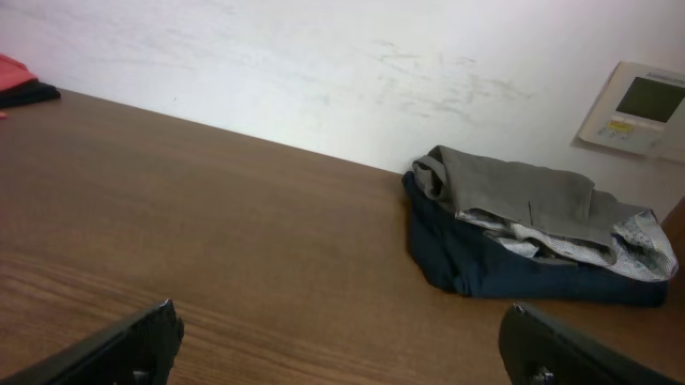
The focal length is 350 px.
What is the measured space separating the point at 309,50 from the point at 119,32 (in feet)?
1.062

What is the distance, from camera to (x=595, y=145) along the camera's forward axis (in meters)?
0.565

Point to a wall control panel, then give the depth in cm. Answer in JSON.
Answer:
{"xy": [639, 104], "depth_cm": 51.7}

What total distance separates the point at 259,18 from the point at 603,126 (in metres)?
0.564

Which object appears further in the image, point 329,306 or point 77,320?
point 329,306

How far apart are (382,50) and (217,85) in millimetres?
284

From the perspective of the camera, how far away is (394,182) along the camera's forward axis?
59.3 cm

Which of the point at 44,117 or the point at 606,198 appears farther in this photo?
the point at 44,117

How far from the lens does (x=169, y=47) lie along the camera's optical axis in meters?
0.576

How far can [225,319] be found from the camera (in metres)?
0.288

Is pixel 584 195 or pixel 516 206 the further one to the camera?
pixel 584 195

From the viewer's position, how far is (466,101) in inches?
21.96

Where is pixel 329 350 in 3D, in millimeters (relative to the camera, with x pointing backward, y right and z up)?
(-284, -8, -130)

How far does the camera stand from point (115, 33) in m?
0.576

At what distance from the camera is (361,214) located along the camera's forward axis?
18.90 inches

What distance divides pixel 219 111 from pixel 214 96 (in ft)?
0.088

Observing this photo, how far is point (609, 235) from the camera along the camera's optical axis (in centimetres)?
39.7

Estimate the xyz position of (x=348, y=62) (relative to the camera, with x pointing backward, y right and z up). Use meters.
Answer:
(-0.552, 0.014, 0.206)
